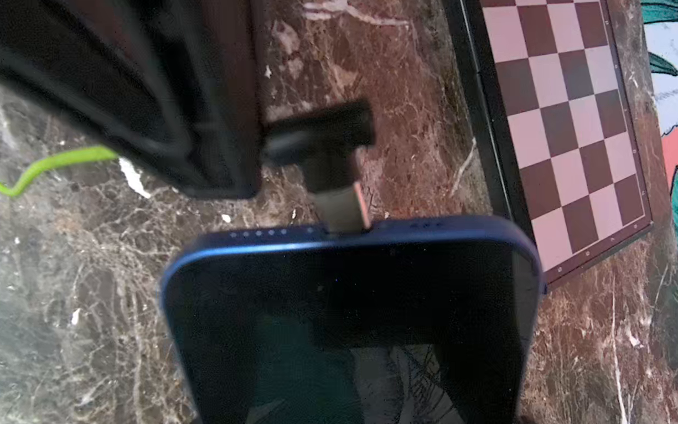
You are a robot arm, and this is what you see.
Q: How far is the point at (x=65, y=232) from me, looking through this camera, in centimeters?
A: 15.8 centimeters
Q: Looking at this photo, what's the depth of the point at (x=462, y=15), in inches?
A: 9.2 inches
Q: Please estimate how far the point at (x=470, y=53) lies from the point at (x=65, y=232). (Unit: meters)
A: 0.234 meters
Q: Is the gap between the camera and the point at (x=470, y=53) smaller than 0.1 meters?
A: nope
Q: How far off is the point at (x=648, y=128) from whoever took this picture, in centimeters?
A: 34.9 centimeters
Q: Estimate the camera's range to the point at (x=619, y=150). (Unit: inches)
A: 10.8 inches
